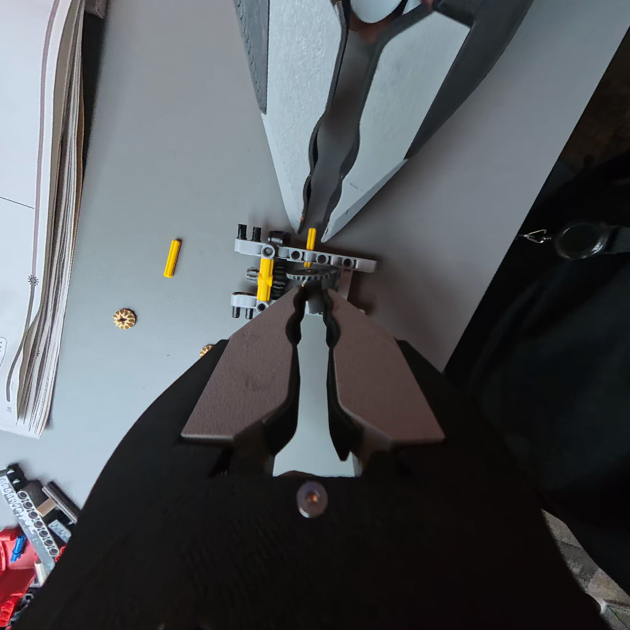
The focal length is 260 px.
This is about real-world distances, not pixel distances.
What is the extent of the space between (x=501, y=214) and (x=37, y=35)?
27.1 cm

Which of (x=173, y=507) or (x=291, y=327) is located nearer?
(x=173, y=507)

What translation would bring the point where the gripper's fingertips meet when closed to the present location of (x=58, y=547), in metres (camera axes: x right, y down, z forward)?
(-0.183, 0.181, 0.036)

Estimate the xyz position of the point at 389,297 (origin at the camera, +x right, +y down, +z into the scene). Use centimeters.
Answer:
(5.1, -1.2, 18.2)

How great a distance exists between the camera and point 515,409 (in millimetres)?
230

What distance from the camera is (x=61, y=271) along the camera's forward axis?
0.162 meters

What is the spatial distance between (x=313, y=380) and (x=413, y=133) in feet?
0.495

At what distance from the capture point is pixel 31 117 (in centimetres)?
13.5

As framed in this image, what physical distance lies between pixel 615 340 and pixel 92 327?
0.345m

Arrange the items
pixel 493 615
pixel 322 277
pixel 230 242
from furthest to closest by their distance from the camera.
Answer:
pixel 230 242 > pixel 322 277 > pixel 493 615

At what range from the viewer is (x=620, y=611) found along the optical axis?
3.971 feet

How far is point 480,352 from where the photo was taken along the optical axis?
0.257m

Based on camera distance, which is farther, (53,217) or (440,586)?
(53,217)

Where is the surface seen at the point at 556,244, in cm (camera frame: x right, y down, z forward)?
(19.2, -5.6, 21.0)

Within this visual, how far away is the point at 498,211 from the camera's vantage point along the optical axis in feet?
0.578

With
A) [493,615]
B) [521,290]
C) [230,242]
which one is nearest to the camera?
[493,615]

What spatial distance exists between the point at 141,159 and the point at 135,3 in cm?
7.7

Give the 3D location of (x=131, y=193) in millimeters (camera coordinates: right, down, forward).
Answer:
(-110, -73, 159)

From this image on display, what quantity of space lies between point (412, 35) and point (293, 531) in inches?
5.51

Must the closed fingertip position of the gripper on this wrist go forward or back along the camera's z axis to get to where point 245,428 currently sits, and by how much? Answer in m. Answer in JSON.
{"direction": "back", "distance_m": 0.086}

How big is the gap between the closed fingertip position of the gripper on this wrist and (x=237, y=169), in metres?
0.088

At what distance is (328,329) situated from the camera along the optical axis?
0.356ft

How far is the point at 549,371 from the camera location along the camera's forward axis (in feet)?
0.671

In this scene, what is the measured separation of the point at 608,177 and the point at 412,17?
0.292m

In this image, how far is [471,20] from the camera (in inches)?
3.28

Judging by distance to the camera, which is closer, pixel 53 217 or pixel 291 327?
pixel 291 327

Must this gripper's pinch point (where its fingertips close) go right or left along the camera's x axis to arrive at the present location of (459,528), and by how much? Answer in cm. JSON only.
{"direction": "right", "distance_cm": 2.5}
